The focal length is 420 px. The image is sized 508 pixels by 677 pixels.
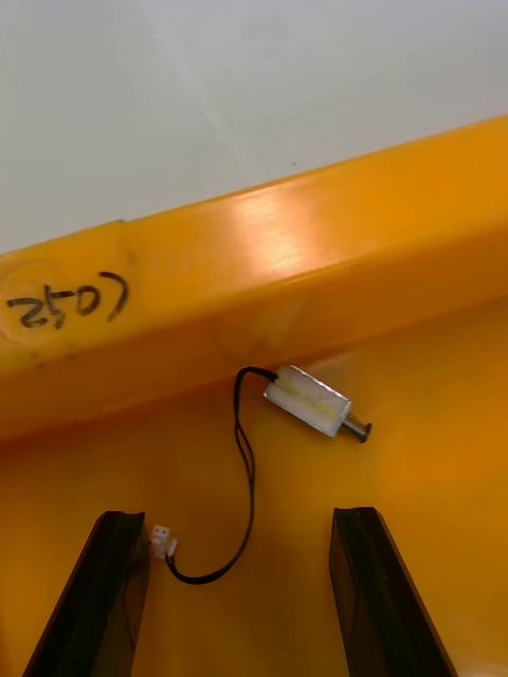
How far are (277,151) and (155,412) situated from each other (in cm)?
8.8

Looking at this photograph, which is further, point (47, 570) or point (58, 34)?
point (58, 34)

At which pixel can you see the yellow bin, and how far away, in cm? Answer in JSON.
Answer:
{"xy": [318, 242], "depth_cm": 5.6}

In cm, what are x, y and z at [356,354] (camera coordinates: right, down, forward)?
(3.2, 0.8, 11.8)

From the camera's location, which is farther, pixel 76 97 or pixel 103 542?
pixel 76 97

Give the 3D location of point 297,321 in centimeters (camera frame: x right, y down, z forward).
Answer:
(1.0, -0.1, 7.6)

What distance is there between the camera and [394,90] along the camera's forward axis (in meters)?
0.132

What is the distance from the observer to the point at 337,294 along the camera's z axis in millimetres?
66

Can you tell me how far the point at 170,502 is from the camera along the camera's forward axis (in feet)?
0.373

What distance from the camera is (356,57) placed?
13.4cm

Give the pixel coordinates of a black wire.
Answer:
(252, 491)

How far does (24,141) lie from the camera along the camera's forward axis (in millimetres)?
133

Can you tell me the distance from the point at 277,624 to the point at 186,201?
0.121m

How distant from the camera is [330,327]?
9.0cm

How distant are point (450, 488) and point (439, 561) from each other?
0.019 meters

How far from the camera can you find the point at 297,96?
13.2 centimetres

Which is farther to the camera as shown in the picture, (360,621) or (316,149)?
(316,149)

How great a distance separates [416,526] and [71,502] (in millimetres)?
94

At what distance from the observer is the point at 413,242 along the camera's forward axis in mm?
56
